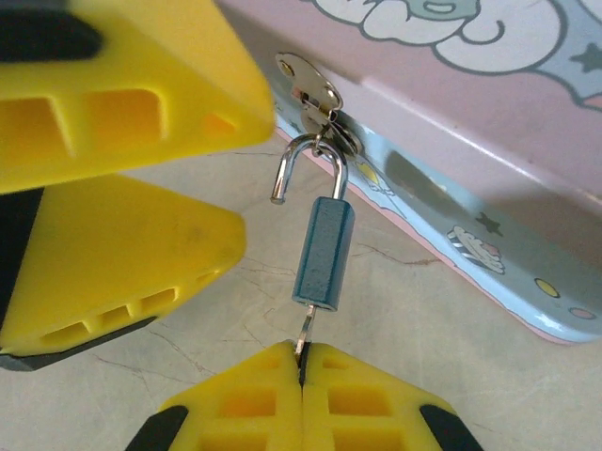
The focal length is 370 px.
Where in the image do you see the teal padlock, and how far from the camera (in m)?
(323,252), 0.089 m

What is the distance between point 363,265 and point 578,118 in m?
0.09

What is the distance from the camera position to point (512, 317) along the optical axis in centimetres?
11.2

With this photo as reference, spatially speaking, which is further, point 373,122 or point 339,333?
point 339,333

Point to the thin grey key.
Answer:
(305, 331)

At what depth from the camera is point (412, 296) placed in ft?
0.41

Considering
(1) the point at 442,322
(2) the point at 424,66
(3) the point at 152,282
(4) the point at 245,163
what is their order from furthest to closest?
(4) the point at 245,163, (1) the point at 442,322, (3) the point at 152,282, (2) the point at 424,66

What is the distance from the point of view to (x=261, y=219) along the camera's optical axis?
0.15m

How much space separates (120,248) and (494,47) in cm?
9.6

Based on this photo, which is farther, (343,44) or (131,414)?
(131,414)

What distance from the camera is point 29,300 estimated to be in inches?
3.37

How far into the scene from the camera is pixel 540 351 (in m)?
0.11

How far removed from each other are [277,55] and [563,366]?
0.12 metres

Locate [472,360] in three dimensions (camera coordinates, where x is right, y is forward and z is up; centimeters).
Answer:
(5.3, 11.1, -4.0)

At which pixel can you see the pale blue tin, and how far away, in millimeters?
(489, 235), 81 millimeters

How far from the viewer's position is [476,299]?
11.7cm

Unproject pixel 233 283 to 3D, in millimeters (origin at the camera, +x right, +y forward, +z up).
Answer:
(-25, 146, -22)

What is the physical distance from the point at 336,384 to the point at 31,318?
0.07m

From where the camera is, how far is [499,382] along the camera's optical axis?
10.7cm

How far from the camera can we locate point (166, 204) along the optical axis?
0.11 metres
